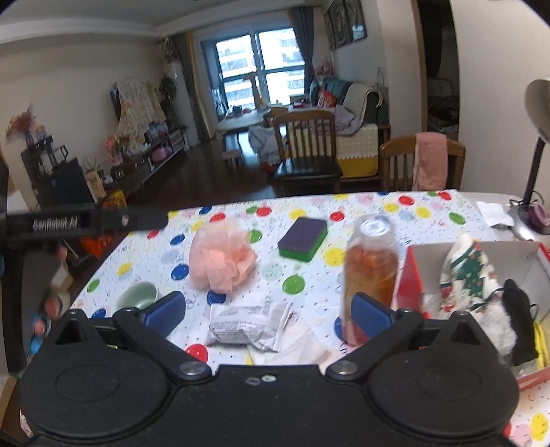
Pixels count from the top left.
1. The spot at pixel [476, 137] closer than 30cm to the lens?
No
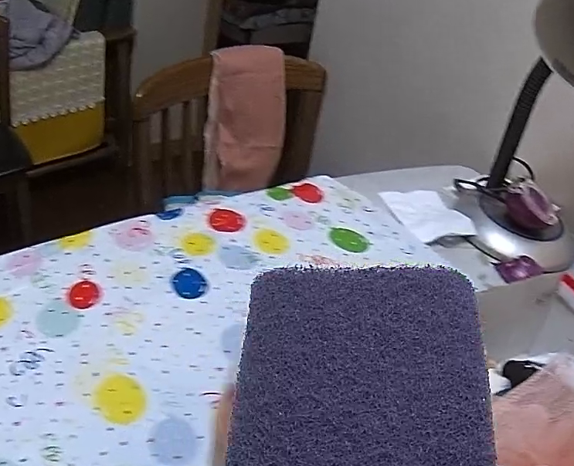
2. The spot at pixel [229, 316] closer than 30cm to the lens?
No
